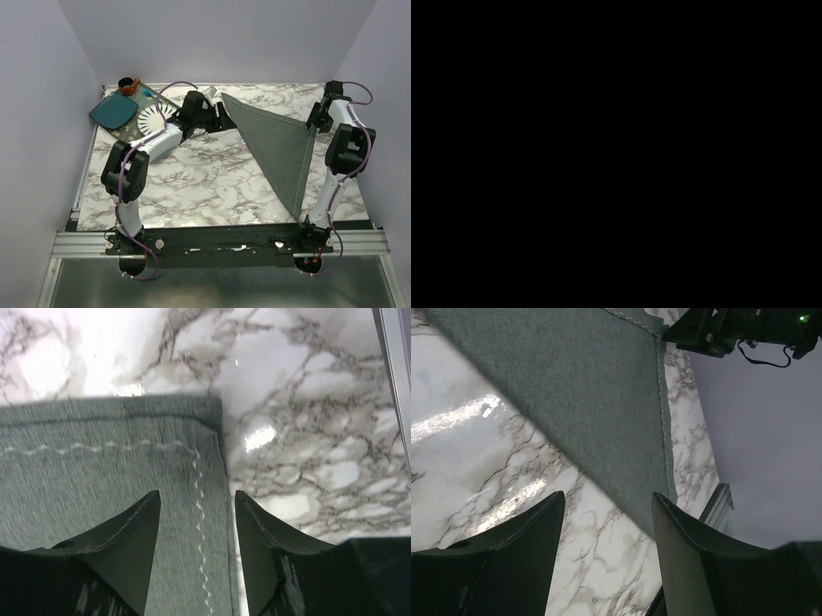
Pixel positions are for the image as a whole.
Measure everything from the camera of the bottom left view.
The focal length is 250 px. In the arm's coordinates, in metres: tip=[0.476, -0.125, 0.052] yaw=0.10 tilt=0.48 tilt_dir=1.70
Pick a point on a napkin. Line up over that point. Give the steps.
Napkin: pixel (96, 456)
Spot straight below the gripper: (199, 475)
Error right in the picture ≈ -0.070 m
Error up in the picture ≈ 0.015 m
Picture right, in the arm's axes = (cos(yaw), sin(yaw)) = (cos(0.10), sin(0.10)) = (0.995, 0.100)
Picture up, in the arm's axes = (-sin(yaw), cos(yaw)) = (-0.100, 0.995)
Move = error right × picture right + error up × picture up = -0.070 × (0.995, 0.100) + 0.015 × (-0.100, 0.995) = (-0.071, 0.008) m
New position = tip + move = (0.476, -0.125) + (-0.071, 0.008) = (0.405, -0.117) m
Distance to move = √((-0.071)² + 0.008²) = 0.071 m
Lined up to begin with (within 0.02 m)? 0.071 ≥ 0.02, so no
